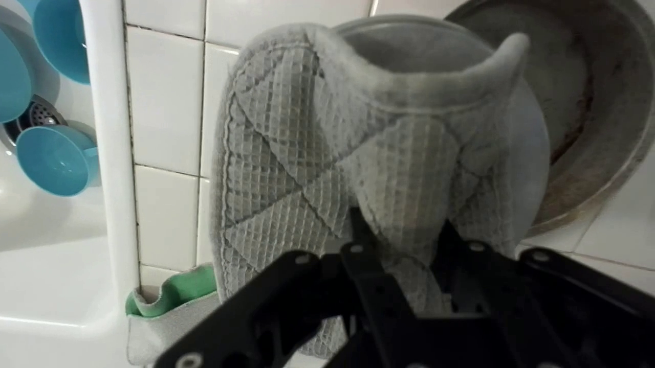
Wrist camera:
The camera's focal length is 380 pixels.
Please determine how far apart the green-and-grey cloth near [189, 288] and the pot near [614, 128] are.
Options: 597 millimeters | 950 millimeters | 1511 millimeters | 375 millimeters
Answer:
375 millimeters
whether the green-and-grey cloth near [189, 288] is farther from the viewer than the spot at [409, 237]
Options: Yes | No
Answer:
Yes
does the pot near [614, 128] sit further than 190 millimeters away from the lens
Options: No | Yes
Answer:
Yes
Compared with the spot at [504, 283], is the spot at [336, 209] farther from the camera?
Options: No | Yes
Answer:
Yes
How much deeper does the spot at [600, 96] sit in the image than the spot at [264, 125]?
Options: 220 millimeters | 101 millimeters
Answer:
101 millimeters
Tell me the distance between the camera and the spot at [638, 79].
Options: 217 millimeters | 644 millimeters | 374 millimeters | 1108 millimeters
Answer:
217 millimeters
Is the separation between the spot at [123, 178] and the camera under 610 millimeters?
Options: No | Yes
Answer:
Yes
